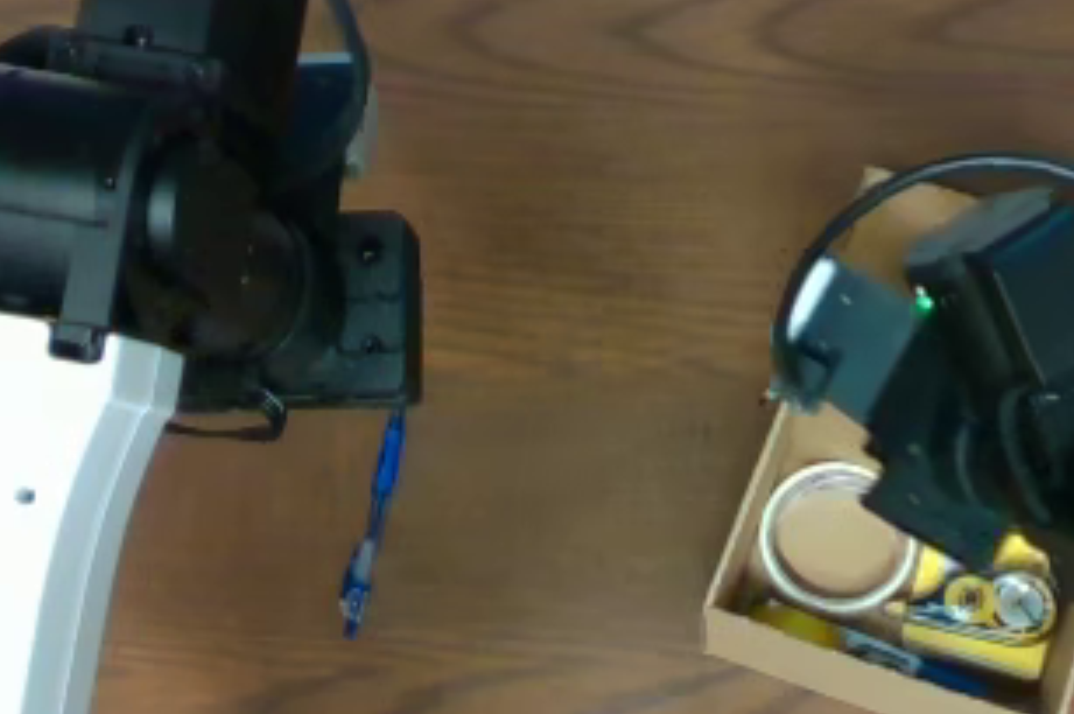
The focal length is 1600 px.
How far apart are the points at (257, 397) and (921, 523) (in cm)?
26.7
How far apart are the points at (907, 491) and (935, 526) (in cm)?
2.0
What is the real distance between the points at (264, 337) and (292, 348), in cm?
2.3
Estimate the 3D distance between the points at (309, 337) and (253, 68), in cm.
10.1
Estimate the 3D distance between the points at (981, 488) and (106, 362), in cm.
33.6
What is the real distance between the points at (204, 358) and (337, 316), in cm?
6.2
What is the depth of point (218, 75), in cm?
44.5
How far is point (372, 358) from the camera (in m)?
0.560
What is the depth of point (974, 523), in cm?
66.2
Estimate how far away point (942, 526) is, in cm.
65.9
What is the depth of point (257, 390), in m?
0.564
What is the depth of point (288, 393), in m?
0.562
